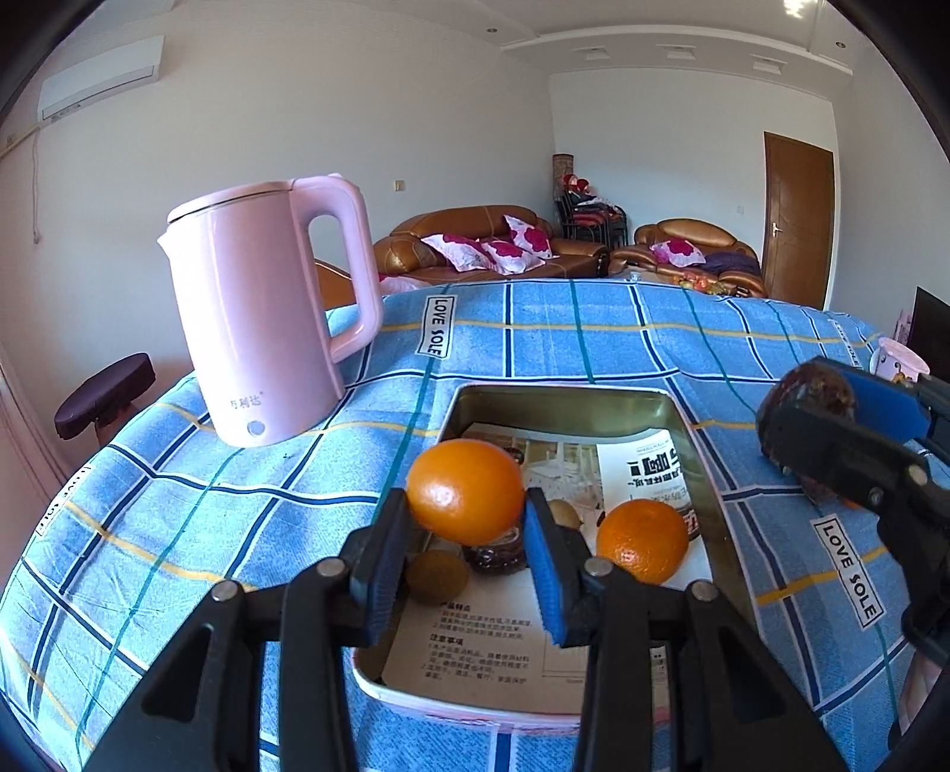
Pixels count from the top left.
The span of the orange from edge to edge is 4 centimetres.
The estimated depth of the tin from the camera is 24 centimetres.
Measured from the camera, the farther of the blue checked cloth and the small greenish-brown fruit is the blue checked cloth.
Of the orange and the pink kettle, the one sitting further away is the pink kettle.
